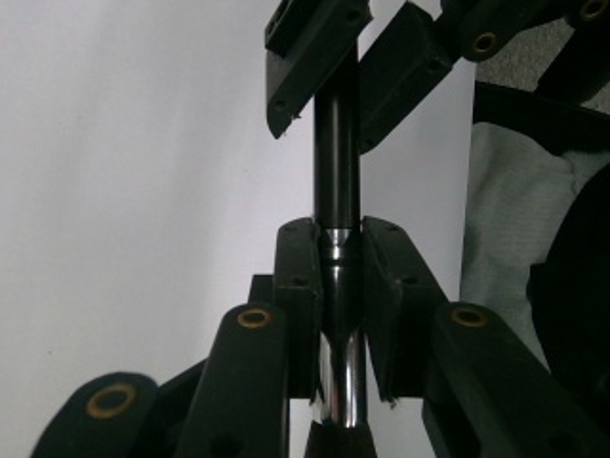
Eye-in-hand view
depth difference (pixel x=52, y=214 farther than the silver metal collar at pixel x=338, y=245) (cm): 10.1
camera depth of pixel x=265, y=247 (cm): 19.6
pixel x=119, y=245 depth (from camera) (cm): 19.0
